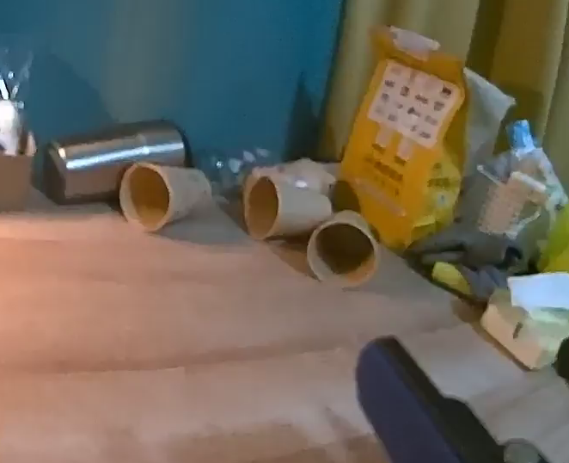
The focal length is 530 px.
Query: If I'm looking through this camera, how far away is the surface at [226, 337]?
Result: 429 millimeters
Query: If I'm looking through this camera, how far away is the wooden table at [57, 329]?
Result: 366 millimeters
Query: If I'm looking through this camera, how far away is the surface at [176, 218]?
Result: 560 millimeters
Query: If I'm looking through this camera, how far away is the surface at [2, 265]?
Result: 407 millimeters
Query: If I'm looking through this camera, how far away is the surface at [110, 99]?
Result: 610 millimeters
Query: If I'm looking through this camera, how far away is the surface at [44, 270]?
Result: 424 millimeters
